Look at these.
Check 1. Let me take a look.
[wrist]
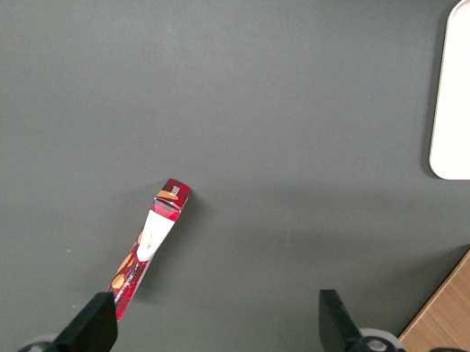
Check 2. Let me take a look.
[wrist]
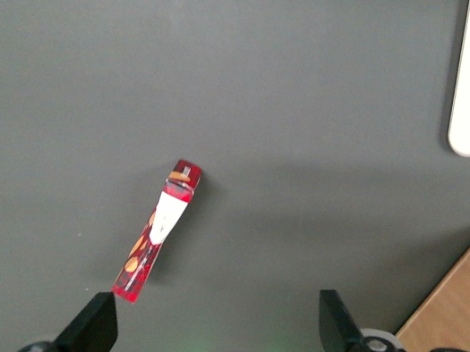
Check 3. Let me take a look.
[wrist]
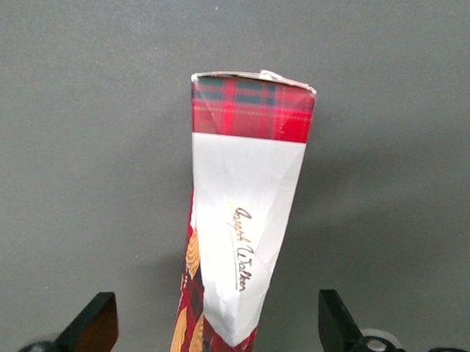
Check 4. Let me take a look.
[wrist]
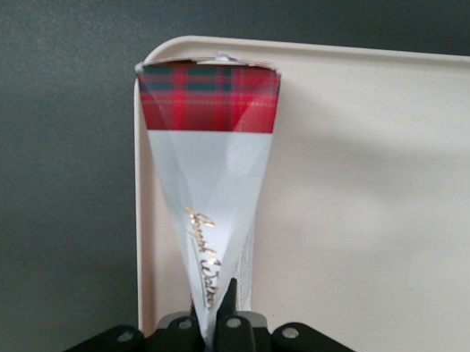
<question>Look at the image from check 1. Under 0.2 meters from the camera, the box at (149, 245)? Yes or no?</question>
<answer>no</answer>
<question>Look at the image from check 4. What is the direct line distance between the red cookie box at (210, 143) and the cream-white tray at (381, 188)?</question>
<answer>about 0.154 meters</answer>
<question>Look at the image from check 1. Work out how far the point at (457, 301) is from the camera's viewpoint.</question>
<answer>about 0.539 meters</answer>
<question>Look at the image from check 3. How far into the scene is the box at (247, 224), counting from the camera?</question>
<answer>about 0.117 meters</answer>
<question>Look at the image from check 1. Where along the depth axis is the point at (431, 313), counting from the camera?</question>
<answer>about 0.574 meters</answer>
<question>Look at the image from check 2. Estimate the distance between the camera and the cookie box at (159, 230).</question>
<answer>about 0.477 meters</answer>
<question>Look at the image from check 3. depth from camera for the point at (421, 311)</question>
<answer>about 0.251 meters</answer>
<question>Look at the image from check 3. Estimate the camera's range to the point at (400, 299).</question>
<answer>about 0.249 meters</answer>
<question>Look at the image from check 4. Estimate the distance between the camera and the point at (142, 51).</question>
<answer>about 0.211 meters</answer>
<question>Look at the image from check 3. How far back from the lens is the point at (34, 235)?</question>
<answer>about 0.234 meters</answer>
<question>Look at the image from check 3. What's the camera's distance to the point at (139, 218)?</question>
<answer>about 0.232 meters</answer>
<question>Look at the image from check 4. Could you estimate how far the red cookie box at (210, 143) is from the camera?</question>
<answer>about 0.126 meters</answer>
